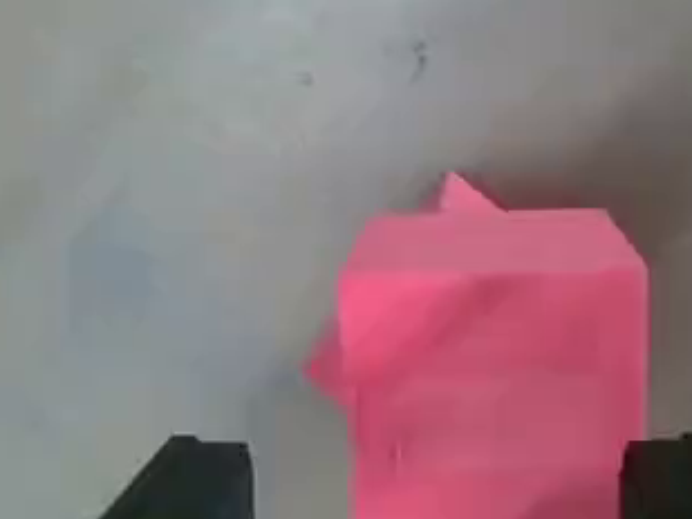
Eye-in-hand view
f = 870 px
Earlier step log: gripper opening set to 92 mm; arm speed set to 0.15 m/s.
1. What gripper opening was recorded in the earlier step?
92 mm
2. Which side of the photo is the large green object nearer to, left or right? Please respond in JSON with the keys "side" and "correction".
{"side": "right", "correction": "The large object is pink, not green."}
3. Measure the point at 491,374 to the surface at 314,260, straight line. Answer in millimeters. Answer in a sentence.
The distance from the point at 491,374 to the surface at 314,260 is 132 millimeters.
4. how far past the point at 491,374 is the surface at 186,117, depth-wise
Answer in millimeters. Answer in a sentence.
From the viewpoint, the surface at 186,117 is farther than the point at 491,374 by approximately 118 millimeters.
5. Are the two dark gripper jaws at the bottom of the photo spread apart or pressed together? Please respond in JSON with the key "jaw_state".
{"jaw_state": "spread apart"}
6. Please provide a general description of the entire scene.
A pink, block-like object occupies the lower right of the view, with pointed pink corners protruding from behind or beneath it. It rests against a pale grey, slightly mottled surface with a soft shadow at the right. Two dark gripper jaws are visible at the bottom of the photo.
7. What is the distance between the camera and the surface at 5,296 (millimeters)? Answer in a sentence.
The distance from the camera to the surface at 5,296 is 317 millimeters.
